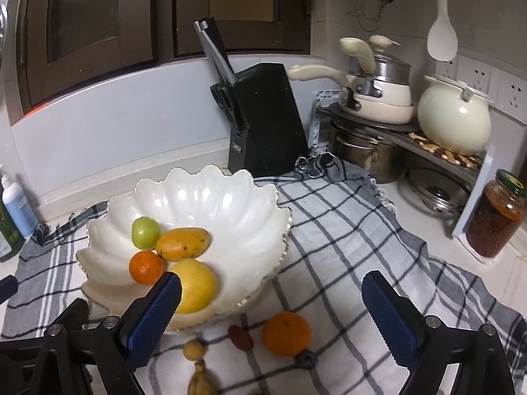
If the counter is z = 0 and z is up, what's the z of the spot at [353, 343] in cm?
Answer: ~0.0 cm
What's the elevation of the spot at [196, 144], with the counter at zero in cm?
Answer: ~6.0 cm
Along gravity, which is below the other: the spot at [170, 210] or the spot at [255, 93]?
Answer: the spot at [170, 210]
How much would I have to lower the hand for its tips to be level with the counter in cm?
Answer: ~13.6 cm
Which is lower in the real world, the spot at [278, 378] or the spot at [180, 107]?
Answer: the spot at [278, 378]
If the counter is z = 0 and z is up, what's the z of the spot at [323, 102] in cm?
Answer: ~14.2 cm
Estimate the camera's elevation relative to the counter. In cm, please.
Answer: ~24.3 cm
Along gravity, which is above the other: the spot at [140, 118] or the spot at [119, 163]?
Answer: the spot at [140, 118]
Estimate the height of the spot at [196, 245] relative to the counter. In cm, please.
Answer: ~3.1 cm
